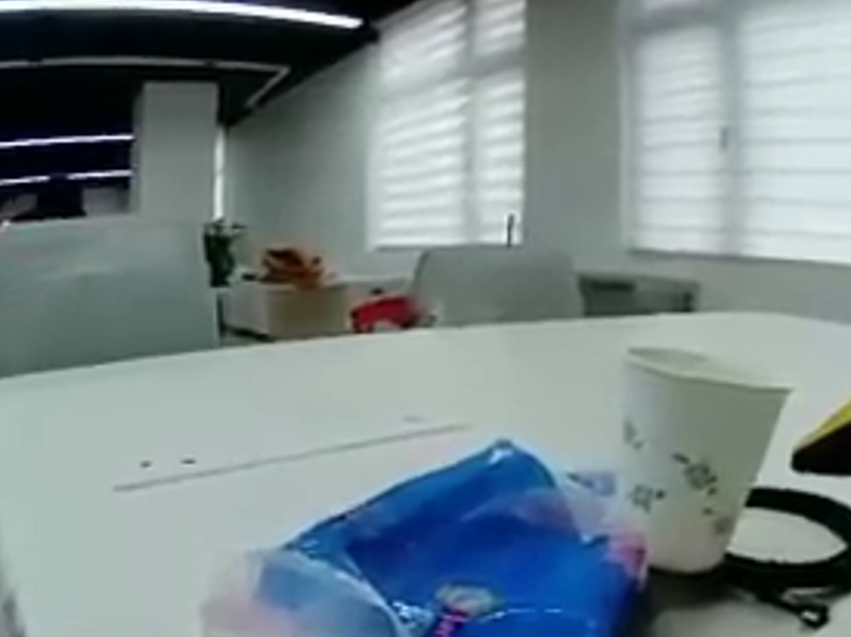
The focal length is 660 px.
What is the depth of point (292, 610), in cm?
15.2
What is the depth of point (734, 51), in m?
2.334
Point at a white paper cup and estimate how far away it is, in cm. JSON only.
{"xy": [704, 412], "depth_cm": 24.1}
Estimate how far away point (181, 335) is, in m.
1.068
